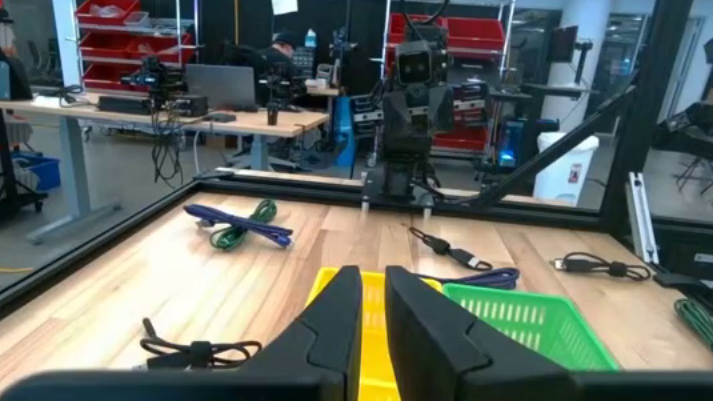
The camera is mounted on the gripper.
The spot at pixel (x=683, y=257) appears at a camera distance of 72.8 cm.
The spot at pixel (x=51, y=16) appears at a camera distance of 459.3 cm.
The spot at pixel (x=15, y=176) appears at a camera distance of 263.0 cm.
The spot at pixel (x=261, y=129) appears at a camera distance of 191.3 cm.
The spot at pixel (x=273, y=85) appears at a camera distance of 241.3 cm.
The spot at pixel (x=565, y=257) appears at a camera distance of 59.2 cm.
